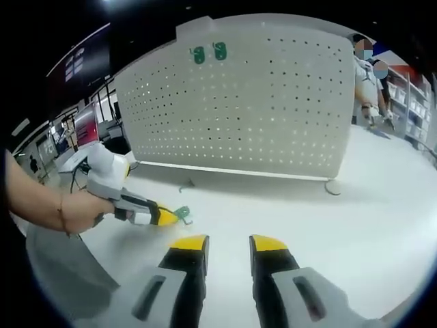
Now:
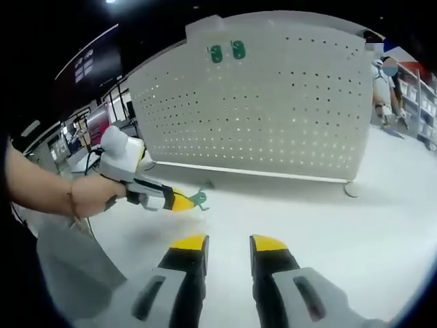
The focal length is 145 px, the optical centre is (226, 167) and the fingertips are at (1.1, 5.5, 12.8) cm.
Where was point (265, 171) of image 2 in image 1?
[245, 170]
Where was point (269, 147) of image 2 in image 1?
[249, 147]
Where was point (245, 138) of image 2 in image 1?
[225, 137]
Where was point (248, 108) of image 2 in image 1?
[228, 108]
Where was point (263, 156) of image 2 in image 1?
[242, 155]
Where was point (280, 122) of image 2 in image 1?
[260, 122]
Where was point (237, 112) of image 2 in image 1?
[218, 112]
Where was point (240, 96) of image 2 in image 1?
[220, 96]
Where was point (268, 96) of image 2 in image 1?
[248, 96]
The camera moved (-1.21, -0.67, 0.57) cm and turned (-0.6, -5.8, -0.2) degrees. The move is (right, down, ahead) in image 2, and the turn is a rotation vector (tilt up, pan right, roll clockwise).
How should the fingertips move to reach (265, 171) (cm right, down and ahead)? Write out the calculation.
In image 1: (245, 170)
Lens distortion: small
Without the rotation = (245, 170) rotated by (0.6, 5.8, 0.2) degrees = (260, 169)
Shift in x = 260 - 265 = -5 px, too small to triangulate
Estimated depth: about 37.4 cm
Right of the camera = (x - centre x) * depth / focal length = (265 - 226) * 37.4 / 145 = 10.1 cm
Down from the camera = (y - centre y) * depth / focal length = (171 - 167) * 37.4 / 145 = 1.0 cm
Offset = (right, down, depth) - fingertips = (10.1, 1.0, 37.4) - (1.1, 5.5, 12.8) = (9.0, -4.5, 24.6) cm
If I closed now, would that point be between the fingertips? no
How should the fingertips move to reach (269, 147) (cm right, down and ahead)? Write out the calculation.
In image 1: (249, 147)
Lens distortion: small
Without the rotation = (249, 147) rotated by (0.6, 5.8, 0.2) degrees = (264, 145)
Shift in x = 264 - 269 = -5 px, too small to triangulate
Estimated depth: about 33.3 cm
Right of the camera: about 10.1 cm
Down from the camera: about -4.6 cm
Offset = (right, down, depth) - fingertips = (10.1, -4.6, 33.3) - (1.1, 5.5, 12.8) = (9.0, -10.1, 20.5) cm
If I closed now, would that point be between the fingertips? no
